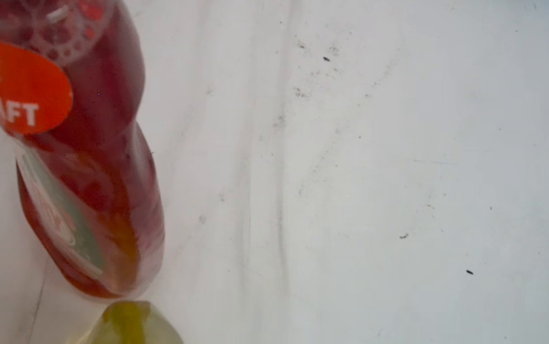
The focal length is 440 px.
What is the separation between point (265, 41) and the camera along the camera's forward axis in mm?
299

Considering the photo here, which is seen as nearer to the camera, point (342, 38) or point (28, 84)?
point (28, 84)

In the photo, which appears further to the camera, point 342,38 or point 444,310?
point 342,38

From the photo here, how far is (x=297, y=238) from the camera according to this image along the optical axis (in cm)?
25.4

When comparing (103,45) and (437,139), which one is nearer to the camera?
(103,45)

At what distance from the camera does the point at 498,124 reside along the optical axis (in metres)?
0.314

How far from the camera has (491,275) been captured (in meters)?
0.275

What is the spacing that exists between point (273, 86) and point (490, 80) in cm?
13.9

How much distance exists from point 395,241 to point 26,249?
0.659 ft

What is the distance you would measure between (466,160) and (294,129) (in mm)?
101

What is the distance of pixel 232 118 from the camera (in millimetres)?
272

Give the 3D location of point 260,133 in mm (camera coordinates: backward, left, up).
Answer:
(-273, 10, 22)

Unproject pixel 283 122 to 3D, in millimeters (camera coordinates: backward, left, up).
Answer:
(-279, -3, 28)

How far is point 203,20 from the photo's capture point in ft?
0.965

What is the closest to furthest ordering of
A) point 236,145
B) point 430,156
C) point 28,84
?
1. point 28,84
2. point 236,145
3. point 430,156

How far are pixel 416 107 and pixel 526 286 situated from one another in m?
0.108

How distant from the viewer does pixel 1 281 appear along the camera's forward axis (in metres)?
0.205

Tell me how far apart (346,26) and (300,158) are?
0.100 meters

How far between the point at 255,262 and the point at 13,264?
13.0 cm

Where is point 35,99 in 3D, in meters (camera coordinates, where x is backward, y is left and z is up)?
(-0.077, 0.046, 0.013)

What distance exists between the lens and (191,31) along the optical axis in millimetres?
289

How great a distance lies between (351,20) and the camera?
1.053 ft

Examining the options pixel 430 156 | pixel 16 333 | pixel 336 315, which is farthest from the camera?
pixel 430 156
